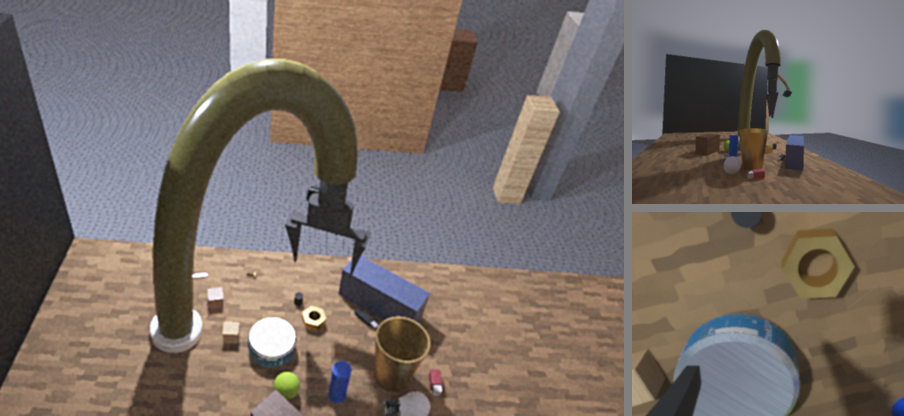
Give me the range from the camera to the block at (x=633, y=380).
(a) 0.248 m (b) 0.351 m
a
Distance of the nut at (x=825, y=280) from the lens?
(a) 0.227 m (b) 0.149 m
a
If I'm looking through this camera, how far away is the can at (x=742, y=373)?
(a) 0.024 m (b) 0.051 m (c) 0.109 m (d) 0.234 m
d
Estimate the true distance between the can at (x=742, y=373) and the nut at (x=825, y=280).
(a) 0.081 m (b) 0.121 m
a
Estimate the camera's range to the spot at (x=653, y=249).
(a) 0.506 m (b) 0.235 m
b
